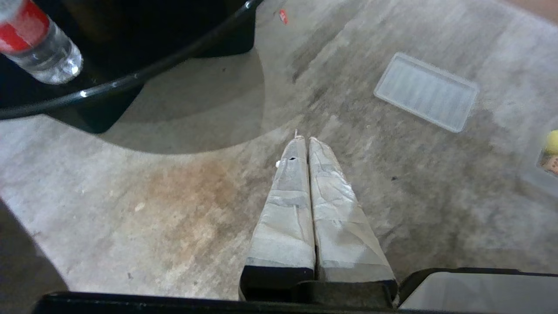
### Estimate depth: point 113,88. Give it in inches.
14.3 inches

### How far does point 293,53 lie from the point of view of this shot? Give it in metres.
0.902 metres

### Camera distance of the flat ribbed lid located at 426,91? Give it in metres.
0.832 metres

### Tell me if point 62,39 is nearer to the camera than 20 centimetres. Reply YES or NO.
NO

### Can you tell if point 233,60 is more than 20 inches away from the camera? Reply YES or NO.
YES

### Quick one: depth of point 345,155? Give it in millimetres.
770 millimetres

